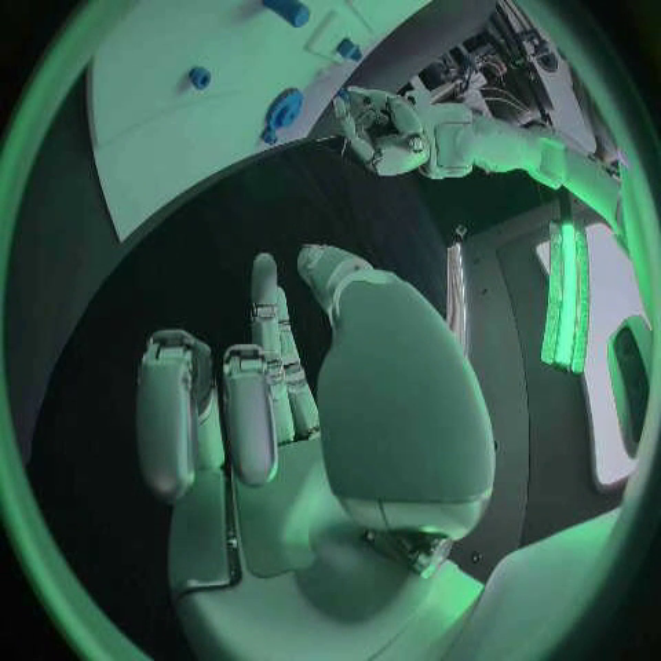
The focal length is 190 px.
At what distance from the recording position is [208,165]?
6.88 inches

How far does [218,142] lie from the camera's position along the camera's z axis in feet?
0.511

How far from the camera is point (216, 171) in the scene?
19.9cm

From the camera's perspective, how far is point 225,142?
0.544 feet

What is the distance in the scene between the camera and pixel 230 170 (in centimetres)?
22.4
